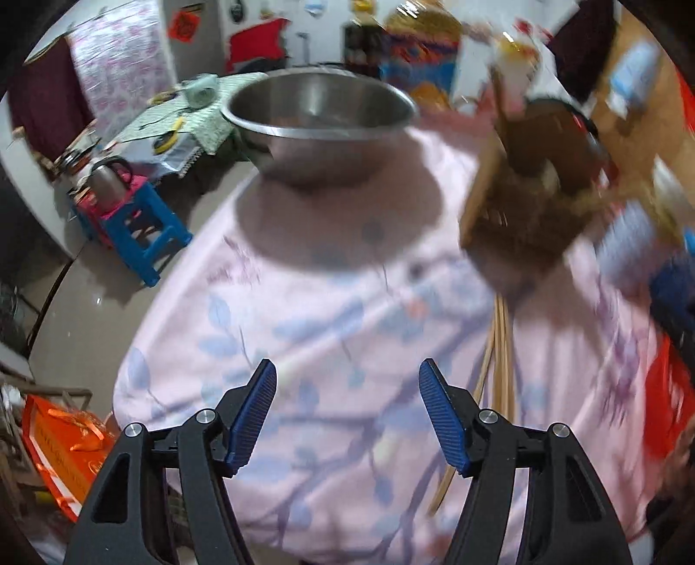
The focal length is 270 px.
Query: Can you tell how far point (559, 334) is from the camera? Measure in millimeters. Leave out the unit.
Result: 250
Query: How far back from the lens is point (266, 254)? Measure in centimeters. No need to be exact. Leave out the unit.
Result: 29
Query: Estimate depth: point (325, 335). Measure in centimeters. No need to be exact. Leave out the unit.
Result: 25
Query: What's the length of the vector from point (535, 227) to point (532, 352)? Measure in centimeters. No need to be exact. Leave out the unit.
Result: 14
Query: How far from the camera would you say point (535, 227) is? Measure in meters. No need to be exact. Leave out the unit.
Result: 0.24
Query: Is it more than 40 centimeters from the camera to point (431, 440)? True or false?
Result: false
